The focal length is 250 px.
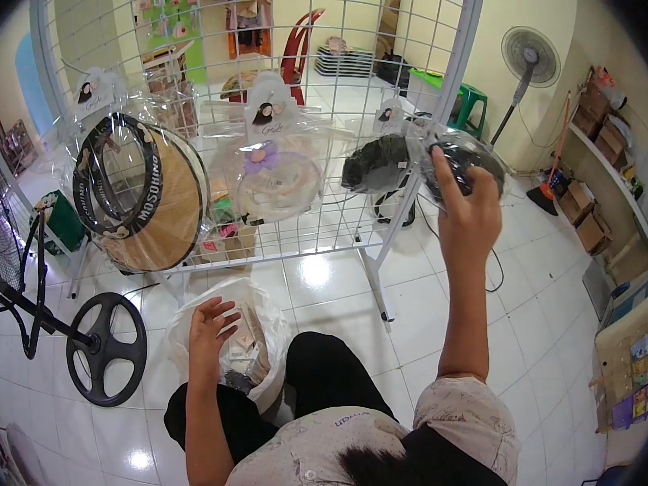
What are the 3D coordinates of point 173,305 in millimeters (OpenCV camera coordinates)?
(-529, 219, 742)

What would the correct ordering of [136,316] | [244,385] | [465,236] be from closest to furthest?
[465,236] → [244,385] → [136,316]

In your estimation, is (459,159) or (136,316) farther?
(136,316)

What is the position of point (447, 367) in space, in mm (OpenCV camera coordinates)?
(198, 194, 324)

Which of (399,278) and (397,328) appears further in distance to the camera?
(399,278)

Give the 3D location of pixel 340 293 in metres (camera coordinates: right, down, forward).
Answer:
(0.060, 0.182, 0.887)

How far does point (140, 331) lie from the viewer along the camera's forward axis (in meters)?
0.680

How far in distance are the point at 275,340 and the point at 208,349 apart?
0.977 ft

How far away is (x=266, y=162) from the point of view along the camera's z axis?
0.287 m

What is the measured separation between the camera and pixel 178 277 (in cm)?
81.5

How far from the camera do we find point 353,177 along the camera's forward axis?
0.438 m

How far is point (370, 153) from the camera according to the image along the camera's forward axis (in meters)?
0.415

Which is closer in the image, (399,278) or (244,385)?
(244,385)

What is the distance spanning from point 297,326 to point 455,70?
0.822 metres

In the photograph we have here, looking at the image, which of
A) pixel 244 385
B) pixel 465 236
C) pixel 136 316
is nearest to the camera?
pixel 465 236

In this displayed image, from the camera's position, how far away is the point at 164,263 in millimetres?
343

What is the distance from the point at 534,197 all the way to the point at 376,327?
1.709 meters

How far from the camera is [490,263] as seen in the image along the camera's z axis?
0.983 meters

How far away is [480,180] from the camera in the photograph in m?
0.218

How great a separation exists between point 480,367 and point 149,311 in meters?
1.001

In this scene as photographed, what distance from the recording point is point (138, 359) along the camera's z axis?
606 millimetres

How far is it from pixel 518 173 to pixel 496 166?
1995 millimetres

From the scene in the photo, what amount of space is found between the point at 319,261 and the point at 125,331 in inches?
31.83
